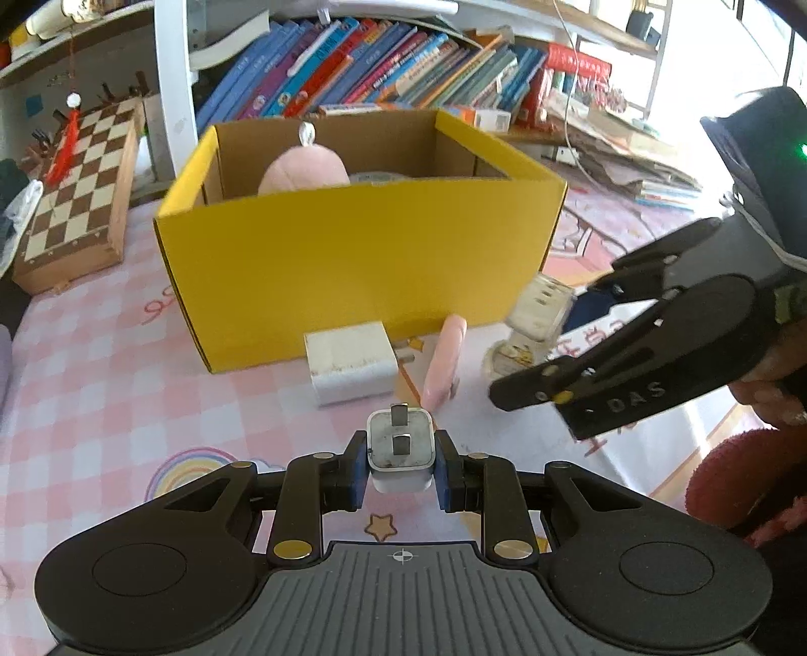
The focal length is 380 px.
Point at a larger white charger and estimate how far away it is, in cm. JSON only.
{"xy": [350, 361], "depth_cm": 21.4}
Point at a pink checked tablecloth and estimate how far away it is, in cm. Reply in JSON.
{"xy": [101, 364], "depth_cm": 22.4}
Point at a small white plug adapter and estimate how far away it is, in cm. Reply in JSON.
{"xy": [400, 454], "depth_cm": 13.2}
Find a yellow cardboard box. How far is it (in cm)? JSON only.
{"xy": [352, 263], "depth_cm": 20.3}
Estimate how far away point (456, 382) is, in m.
0.227
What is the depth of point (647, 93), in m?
0.584
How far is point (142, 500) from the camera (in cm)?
16.4
